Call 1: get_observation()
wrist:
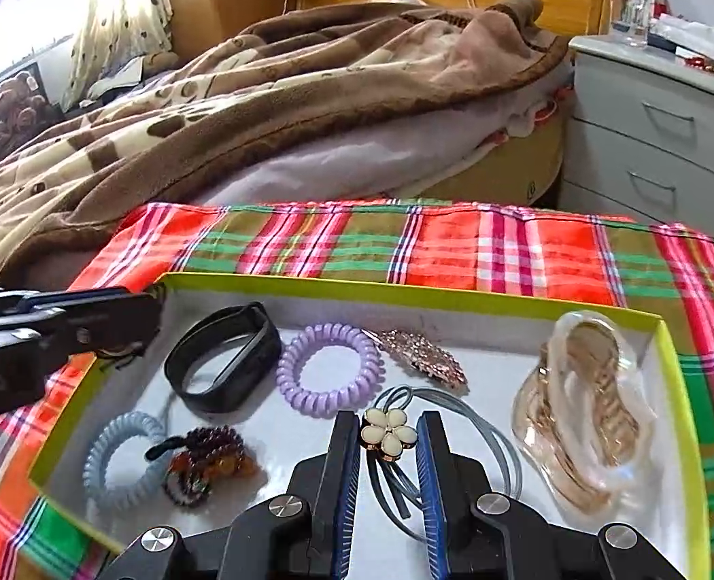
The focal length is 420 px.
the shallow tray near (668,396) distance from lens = 139 millimetres.
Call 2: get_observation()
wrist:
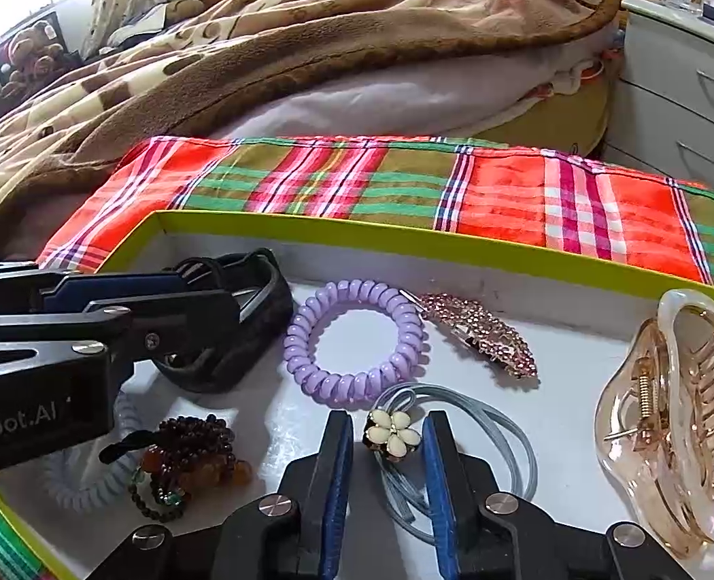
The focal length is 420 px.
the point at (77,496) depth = 117 millimetres.
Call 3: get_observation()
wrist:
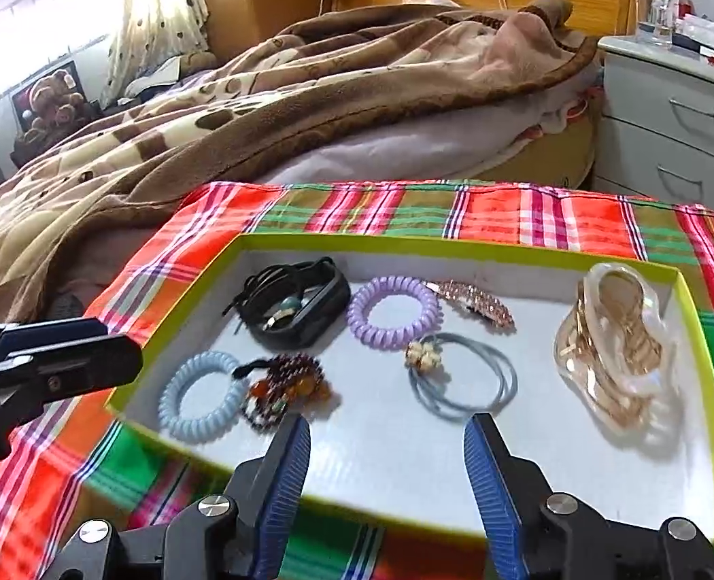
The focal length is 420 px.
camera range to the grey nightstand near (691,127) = 535 millimetres.
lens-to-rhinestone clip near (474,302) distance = 224 millimetres.
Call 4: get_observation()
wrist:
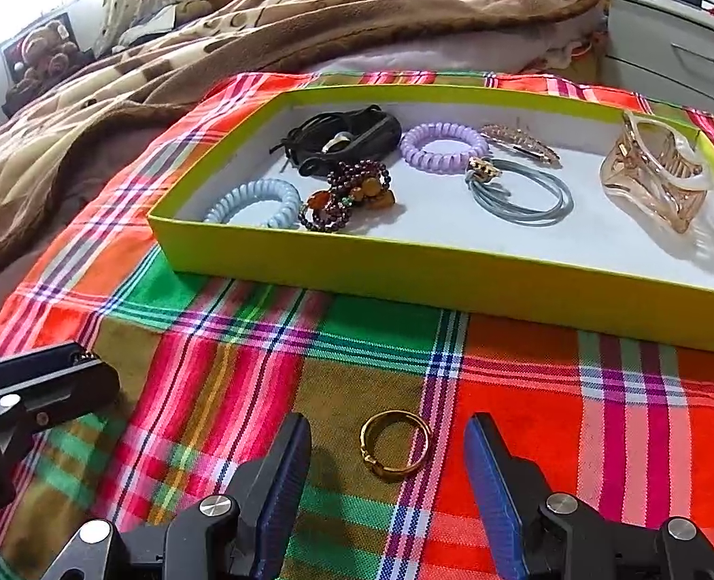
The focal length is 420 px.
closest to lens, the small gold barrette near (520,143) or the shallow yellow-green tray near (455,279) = The shallow yellow-green tray.
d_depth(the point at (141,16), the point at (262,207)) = 1573 millimetres.
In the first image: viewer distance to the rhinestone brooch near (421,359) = 195 millimetres.
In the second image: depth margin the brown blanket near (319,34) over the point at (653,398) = 343 millimetres.
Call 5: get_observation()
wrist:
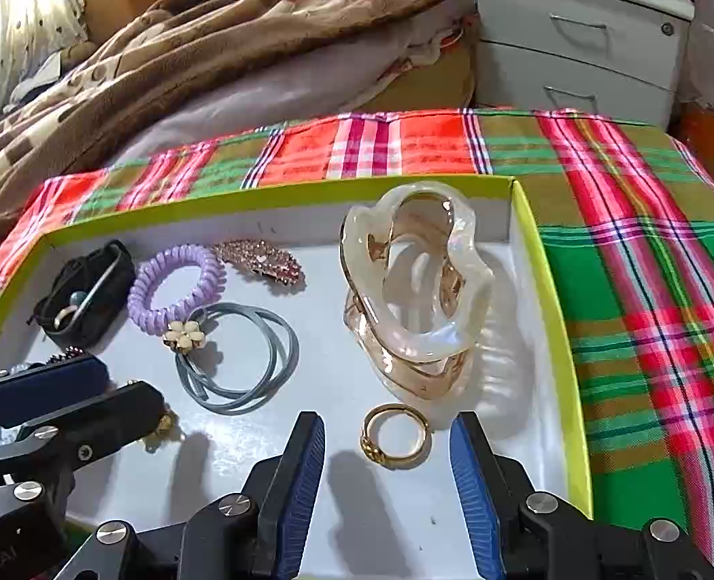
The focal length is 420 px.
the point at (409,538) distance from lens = 109 millimetres.
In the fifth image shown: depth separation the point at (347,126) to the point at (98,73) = 516 millimetres.
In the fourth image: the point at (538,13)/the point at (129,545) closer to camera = The point at (129,545).
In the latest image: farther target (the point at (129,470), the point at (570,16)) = The point at (570,16).
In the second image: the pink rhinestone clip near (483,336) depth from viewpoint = 143 millimetres.
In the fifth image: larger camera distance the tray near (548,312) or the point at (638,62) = The point at (638,62).
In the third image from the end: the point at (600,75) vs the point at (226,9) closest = The point at (600,75).
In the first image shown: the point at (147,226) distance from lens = 340 millimetres.
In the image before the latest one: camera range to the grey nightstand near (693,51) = 489 millimetres.
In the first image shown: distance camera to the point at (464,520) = 69 millimetres.
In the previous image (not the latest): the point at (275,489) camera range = 82 millimetres.
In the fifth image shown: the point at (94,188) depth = 288 millimetres.
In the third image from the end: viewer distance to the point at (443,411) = 181 millimetres.
